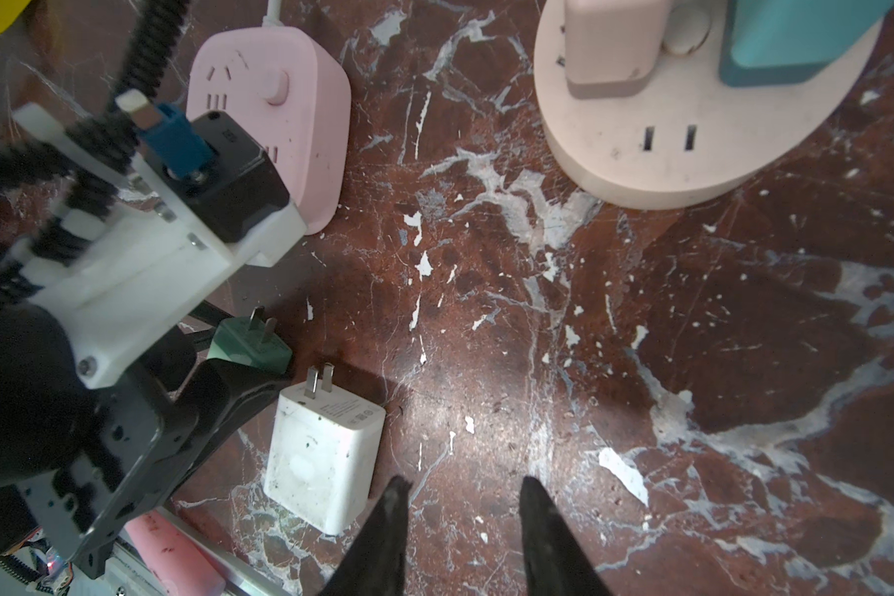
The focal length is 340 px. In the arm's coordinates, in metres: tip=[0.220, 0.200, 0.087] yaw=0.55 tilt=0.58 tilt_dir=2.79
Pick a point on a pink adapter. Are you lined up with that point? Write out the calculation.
Pink adapter: pixel (609, 46)
Going straight down, the gripper lands at: (515, 404)
Error right in the picture ≈ 0.040 m
Error up in the picture ≈ 0.117 m
Picture right, in the arm's axes = (cos(yaw), sin(yaw)) = (cos(0.55), sin(0.55)) = (0.853, 0.523)
Picture up, in the arm's axes = (-sin(yaw), cos(yaw)) = (-0.523, 0.853)
Move = error right × picture right + error up × picture up = 0.040 × (0.853, 0.523) + 0.117 × (-0.523, 0.853) = (-0.027, 0.121) m
New position = tip + move = (0.220, 0.200) + (-0.027, 0.121) = (0.193, 0.321) m
Distance to move = √((-0.027)² + 0.121²) = 0.124 m
Lined up (within 0.02 m)? 0.124 ≥ 0.02, so no
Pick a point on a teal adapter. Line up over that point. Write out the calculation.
Teal adapter: pixel (789, 42)
Going straight down, the gripper lands at: (515, 404)
Error right in the picture ≈ 0.082 m
Error up in the picture ≈ 0.111 m
Picture right, in the arm's axes = (cos(yaw), sin(yaw)) = (cos(0.55), sin(0.55)) = (0.853, 0.523)
Picture up, in the arm's axes = (-sin(yaw), cos(yaw)) = (-0.523, 0.853)
Move = error right × picture right + error up × picture up = 0.082 × (0.853, 0.523) + 0.111 × (-0.523, 0.853) = (0.012, 0.138) m
New position = tip + move = (0.220, 0.200) + (0.012, 0.138) = (0.232, 0.338) m
Distance to move = √(0.012² + 0.138²) = 0.139 m
Already lined up (within 0.02 m)? 0.139 ≥ 0.02, so no
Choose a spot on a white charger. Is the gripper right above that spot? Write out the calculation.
White charger: pixel (324, 444)
Going straight down, the gripper lands at: (515, 404)
Error right in the picture ≈ -0.091 m
Error up in the picture ≈ -0.020 m
Picture right, in the arm's axes = (cos(yaw), sin(yaw)) = (cos(0.55), sin(0.55)) = (0.853, 0.523)
Picture up, in the arm's axes = (-sin(yaw), cos(yaw)) = (-0.523, 0.853)
Move = error right × picture right + error up × picture up = -0.091 × (0.853, 0.523) + (-0.020) × (-0.523, 0.853) = (-0.067, -0.065) m
New position = tip + move = (0.220, 0.200) + (-0.067, -0.065) = (0.153, 0.135) m
Distance to move = √((-0.067)² + (-0.065)²) = 0.093 m
Lined up (within 0.02 m)? 0.093 ≥ 0.02, so no
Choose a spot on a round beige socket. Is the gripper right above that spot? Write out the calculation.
Round beige socket: pixel (692, 154)
Going straight down, the gripper lands at: (515, 404)
Error right in the picture ≈ 0.067 m
Error up in the picture ≈ 0.096 m
Picture right, in the arm's axes = (cos(yaw), sin(yaw)) = (cos(0.55), sin(0.55)) = (0.853, 0.523)
Picture up, in the arm's axes = (-sin(yaw), cos(yaw)) = (-0.523, 0.853)
Move = error right × picture right + error up × picture up = 0.067 × (0.853, 0.523) + 0.096 × (-0.523, 0.853) = (0.007, 0.117) m
New position = tip + move = (0.220, 0.200) + (0.007, 0.117) = (0.227, 0.317) m
Distance to move = √(0.007² + 0.117²) = 0.117 m
Lined up (within 0.02 m)? 0.117 ≥ 0.02, so no
